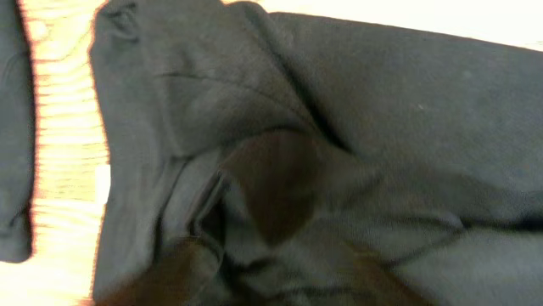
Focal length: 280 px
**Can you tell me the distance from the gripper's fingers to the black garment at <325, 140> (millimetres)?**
72 millimetres

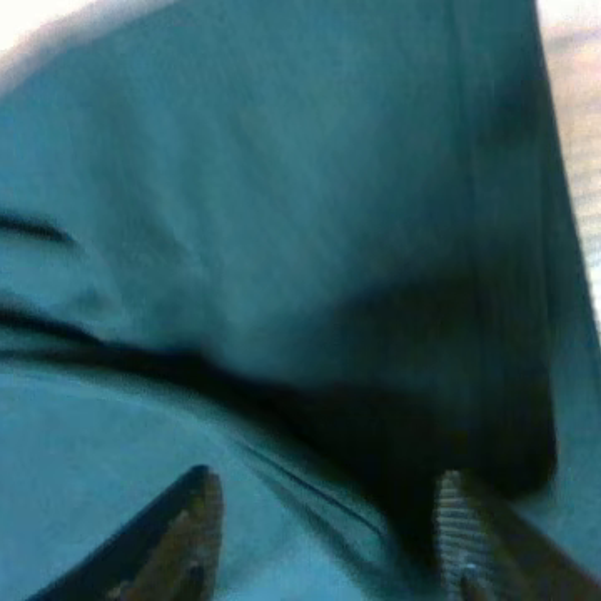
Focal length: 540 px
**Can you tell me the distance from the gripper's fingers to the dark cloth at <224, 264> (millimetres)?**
93 millimetres

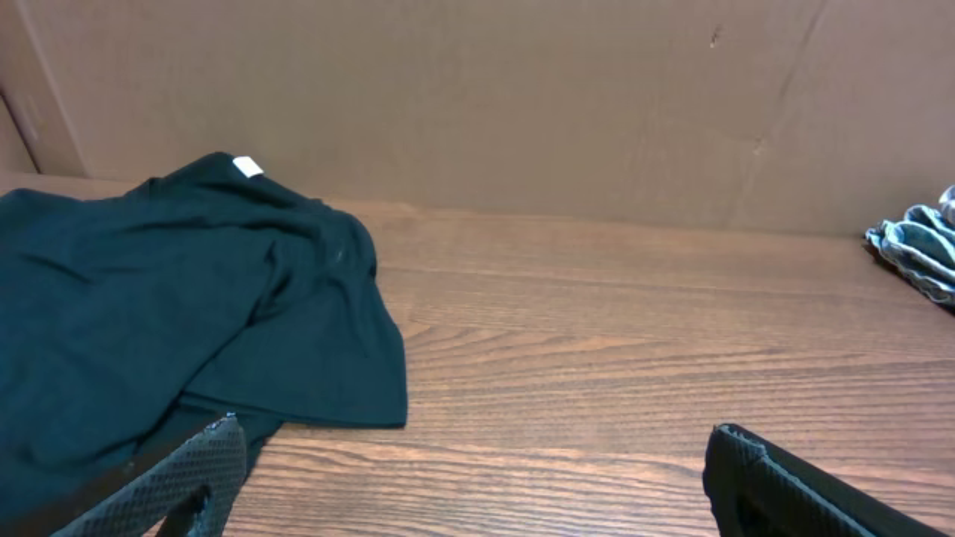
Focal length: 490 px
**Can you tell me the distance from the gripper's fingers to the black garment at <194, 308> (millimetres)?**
323 millimetres

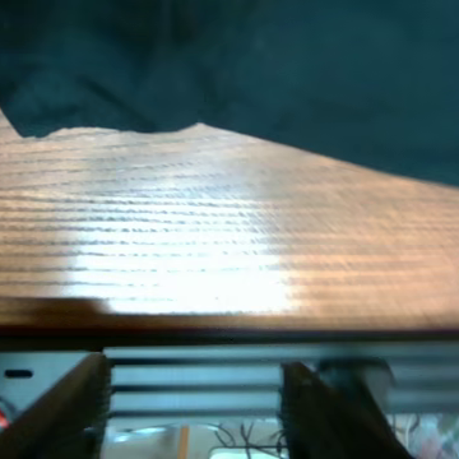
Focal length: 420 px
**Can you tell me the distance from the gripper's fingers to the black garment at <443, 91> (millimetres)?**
199 millimetres

